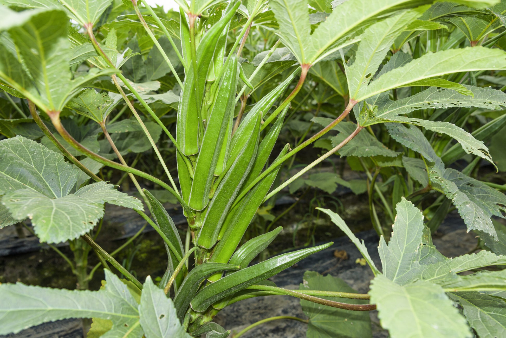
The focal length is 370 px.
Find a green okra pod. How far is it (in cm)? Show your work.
Location: (214, 138)
Endpoints: (194, 209), (235, 56)
Span in the image = √((235 - 194)² + (209 - 56)²) = 158 px
True span ≈ 16.7 cm
Distance = focal length × true span / span in the image = 370 × 16.7 / 158 = 39.1 cm
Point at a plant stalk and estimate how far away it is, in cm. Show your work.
Location: (111, 162)
Endpoints: (48, 114), (192, 210)
Span in the image = √((192 - 48)² + (210 - 114)²) = 173 px
True span ≈ 15.0 cm
Distance = focal length × true span / span in the image = 370 × 15.0 / 173 = 32.1 cm
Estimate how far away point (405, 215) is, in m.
0.377
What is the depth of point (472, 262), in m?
0.338
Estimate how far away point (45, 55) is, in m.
0.268
